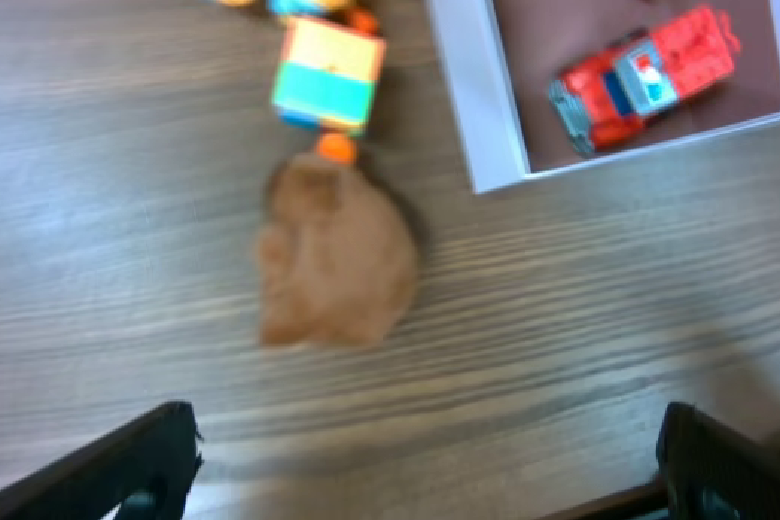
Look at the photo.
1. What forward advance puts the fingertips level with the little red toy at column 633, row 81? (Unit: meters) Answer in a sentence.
Along the tool axis, the little red toy at column 633, row 81 sits beyond the tool tip by 0.231 m.
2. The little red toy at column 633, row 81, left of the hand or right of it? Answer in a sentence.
Relative to the gripper, the little red toy at column 633, row 81 is on the right.
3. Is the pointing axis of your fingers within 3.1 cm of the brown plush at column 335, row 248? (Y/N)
N
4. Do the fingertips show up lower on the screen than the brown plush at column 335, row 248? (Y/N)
Y.
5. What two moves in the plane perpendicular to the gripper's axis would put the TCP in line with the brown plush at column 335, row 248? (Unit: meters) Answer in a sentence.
The in-plane displacement from the gripper axis to the brown plush at column 335, row 248 amounts to 0.050 m left and 0.037 m down.
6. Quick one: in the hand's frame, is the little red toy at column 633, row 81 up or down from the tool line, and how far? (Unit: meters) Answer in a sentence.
The TCP, moving up or down in the gripper's frame to center on the little red toy at column 633, row 81, needs to go 0.039 m up.
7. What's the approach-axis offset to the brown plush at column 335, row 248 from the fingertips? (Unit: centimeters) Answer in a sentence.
The along-axis distance from the fingertips to the brown plush at column 335, row 248 works out to 16.0 cm.
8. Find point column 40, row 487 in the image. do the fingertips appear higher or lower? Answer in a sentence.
The fingertips are higher in the image.
